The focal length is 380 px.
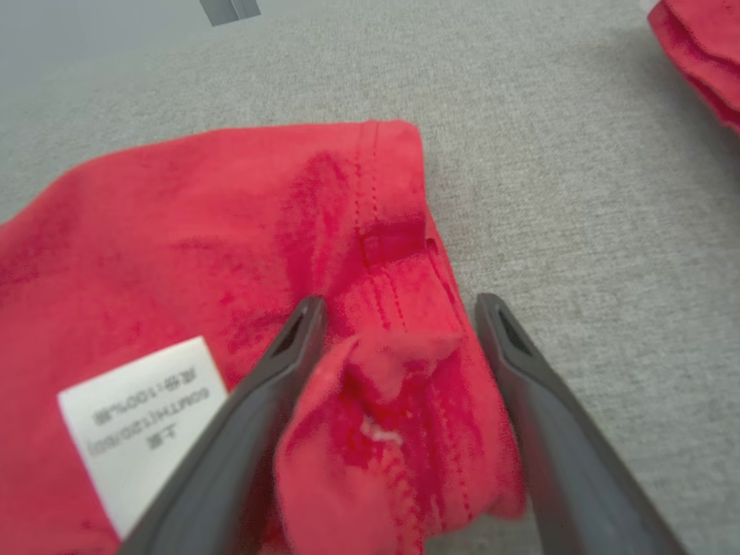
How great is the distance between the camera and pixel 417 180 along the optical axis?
99 mm

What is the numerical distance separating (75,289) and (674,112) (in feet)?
0.662

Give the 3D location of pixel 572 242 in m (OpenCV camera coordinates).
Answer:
(0.059, -0.010, 0.109)

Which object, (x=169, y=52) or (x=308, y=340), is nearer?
(x=308, y=340)

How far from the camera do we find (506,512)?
0.255 feet

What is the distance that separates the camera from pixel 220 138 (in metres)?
0.115

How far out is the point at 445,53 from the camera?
176mm

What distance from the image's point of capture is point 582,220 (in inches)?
4.40

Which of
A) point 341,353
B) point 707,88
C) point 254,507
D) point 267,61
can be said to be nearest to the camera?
point 254,507

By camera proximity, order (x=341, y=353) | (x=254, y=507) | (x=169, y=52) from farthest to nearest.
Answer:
(x=169, y=52) > (x=341, y=353) > (x=254, y=507)

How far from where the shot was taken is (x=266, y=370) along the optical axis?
83 millimetres

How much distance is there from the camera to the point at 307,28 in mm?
227

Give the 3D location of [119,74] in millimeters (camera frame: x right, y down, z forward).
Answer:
(-162, -132, 245)

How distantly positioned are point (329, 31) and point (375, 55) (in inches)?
2.00

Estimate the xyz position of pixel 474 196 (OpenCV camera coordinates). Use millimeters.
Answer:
(35, -27, 125)

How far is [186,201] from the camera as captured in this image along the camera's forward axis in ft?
0.348

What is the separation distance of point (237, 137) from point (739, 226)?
149 millimetres

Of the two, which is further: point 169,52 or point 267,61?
point 169,52

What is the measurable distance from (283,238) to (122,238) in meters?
0.045

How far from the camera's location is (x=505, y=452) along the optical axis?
0.256 ft

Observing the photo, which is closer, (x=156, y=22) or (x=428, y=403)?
(x=428, y=403)

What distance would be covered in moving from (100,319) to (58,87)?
0.833 feet

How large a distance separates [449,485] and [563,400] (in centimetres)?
2.9
